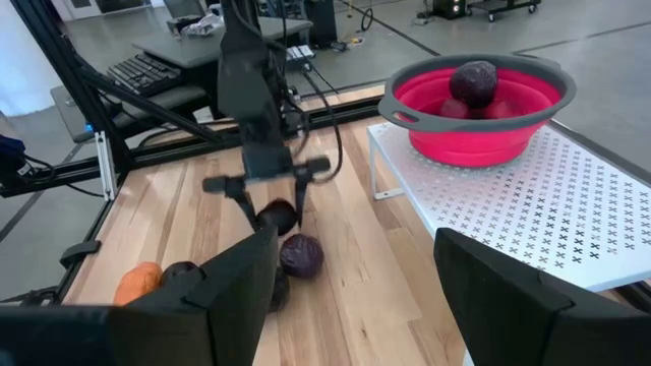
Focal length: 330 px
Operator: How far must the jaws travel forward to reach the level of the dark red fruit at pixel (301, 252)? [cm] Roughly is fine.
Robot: Close to 29 centimeters.
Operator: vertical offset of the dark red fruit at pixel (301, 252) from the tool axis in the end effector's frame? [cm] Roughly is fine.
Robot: You'd move 19 centimeters down.
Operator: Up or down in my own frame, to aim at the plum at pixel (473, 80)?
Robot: Up, toward the plum at pixel (473, 80).
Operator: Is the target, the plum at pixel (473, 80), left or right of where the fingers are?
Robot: right
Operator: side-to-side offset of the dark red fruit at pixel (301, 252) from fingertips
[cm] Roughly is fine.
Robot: Estimate: 4 centimeters left.
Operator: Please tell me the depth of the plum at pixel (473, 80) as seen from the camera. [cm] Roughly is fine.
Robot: It's 41 centimeters away.
